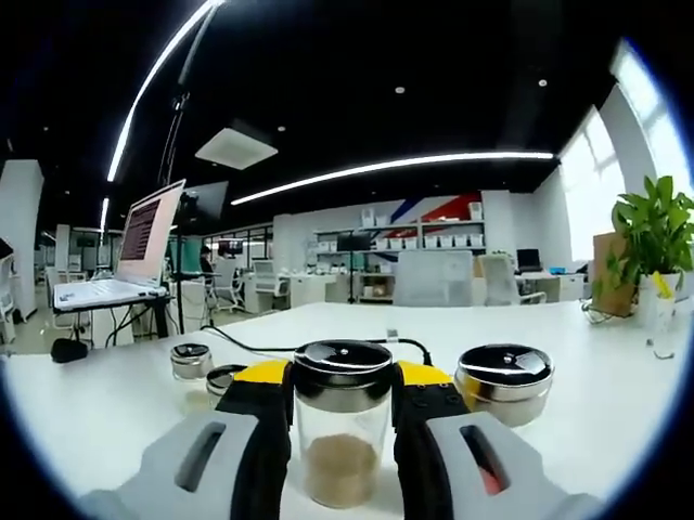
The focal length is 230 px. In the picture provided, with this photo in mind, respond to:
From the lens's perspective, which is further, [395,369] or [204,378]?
[204,378]

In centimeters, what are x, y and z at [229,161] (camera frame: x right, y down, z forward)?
(-178.1, -150.9, 298.5)

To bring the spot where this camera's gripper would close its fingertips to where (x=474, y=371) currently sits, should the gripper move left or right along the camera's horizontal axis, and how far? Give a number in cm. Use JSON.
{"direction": "right", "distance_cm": 4.9}

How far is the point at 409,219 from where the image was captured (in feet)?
16.184

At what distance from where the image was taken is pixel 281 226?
561.8 centimetres

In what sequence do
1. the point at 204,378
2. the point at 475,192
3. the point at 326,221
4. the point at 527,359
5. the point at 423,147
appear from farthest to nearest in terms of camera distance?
1. the point at 326,221
2. the point at 475,192
3. the point at 423,147
4. the point at 204,378
5. the point at 527,359

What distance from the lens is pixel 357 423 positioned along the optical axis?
0.092 meters

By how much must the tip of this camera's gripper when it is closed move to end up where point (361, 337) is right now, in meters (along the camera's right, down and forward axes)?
(0.029, 0.130, 0.395)

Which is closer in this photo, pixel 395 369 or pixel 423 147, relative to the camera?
pixel 395 369

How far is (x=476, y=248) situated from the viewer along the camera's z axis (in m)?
4.064

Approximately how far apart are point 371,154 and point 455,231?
2.387 m

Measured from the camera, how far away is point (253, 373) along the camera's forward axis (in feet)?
0.284

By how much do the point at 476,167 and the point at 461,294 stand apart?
3.832 metres

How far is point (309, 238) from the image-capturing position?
5678 millimetres

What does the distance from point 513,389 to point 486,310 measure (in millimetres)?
803

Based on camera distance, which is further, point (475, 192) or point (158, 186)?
point (475, 192)

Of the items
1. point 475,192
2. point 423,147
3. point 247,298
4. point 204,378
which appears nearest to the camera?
point 204,378

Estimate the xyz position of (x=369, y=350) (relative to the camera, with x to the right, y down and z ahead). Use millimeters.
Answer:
(13, 50, 117)

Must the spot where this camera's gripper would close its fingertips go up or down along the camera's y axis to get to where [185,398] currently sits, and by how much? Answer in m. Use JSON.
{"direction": "down", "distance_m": 0.080}

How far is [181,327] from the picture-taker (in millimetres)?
1338

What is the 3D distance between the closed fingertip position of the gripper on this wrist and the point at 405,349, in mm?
339

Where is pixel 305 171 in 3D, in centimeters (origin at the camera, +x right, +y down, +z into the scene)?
(-72.4, -161.1, 394.1)

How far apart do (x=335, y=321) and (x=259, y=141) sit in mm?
2772

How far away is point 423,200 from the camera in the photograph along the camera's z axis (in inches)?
189.38

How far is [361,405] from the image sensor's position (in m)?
0.093

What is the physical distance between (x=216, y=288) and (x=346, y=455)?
2.607m

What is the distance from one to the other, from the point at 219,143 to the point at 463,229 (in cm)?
461.3
